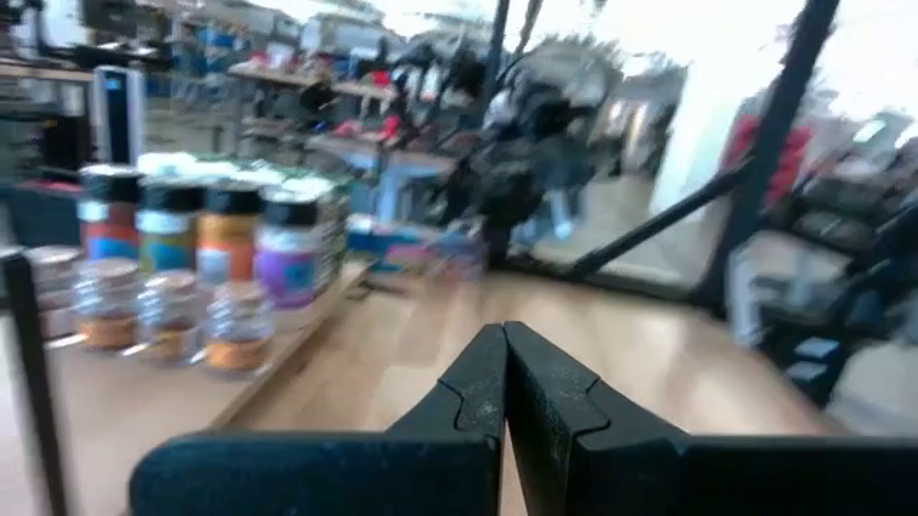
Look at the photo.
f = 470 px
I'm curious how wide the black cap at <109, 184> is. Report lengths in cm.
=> About 2.6cm across.
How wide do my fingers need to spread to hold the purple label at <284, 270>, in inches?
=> Something like 1.7in.
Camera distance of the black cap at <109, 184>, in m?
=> About 0.351m from the camera.
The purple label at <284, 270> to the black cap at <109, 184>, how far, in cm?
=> About 14.6cm, straight-line.
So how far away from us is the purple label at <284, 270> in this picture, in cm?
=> The depth is 36.2cm.
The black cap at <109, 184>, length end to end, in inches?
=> around 1.7in
